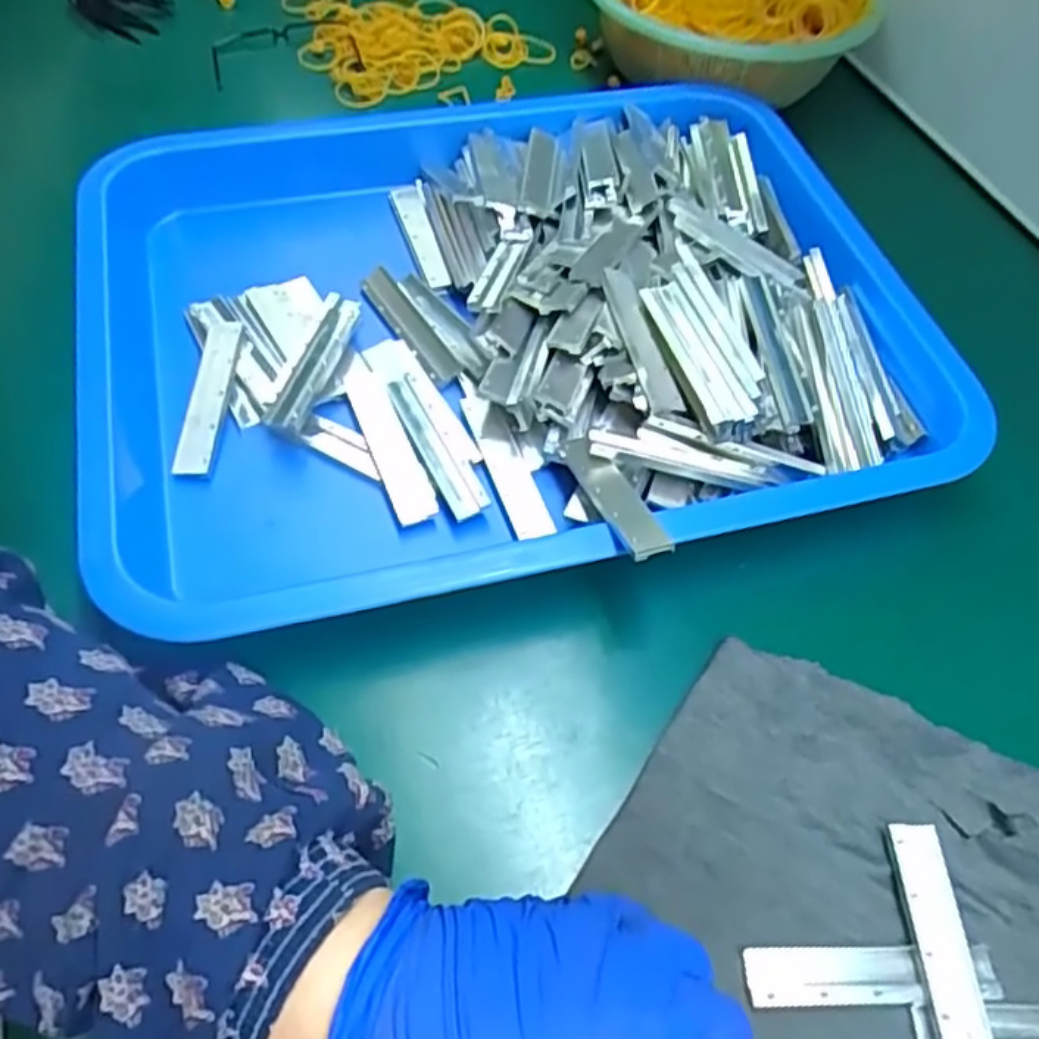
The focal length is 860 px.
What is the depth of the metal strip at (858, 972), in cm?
27.8
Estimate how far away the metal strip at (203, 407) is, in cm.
38.3
